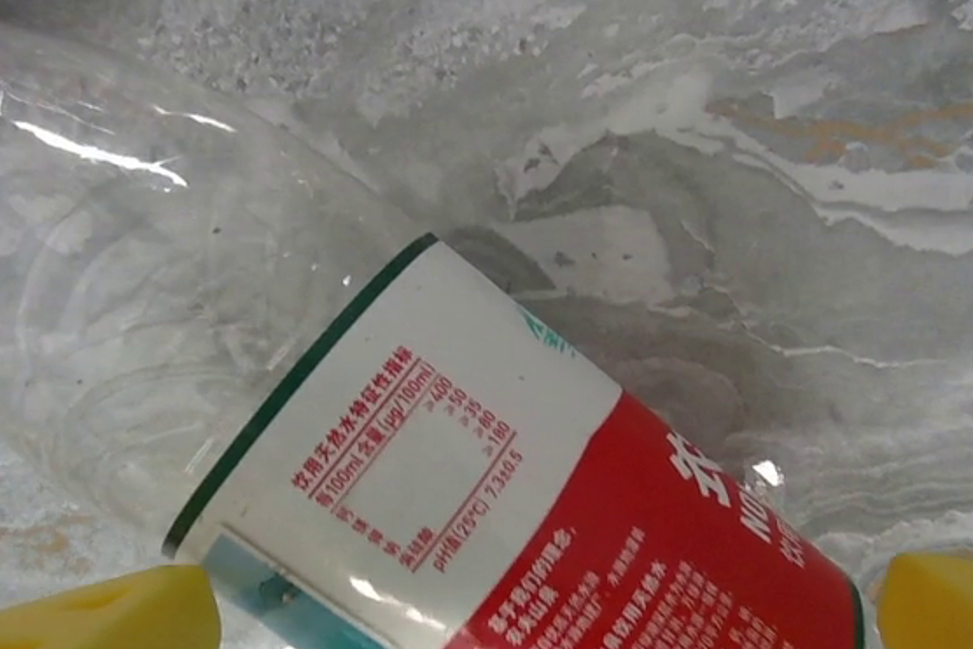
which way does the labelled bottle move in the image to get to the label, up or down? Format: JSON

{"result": "down"}

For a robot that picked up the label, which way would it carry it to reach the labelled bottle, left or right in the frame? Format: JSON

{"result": "left"}

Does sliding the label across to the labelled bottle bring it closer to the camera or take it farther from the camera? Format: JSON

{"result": "farther"}

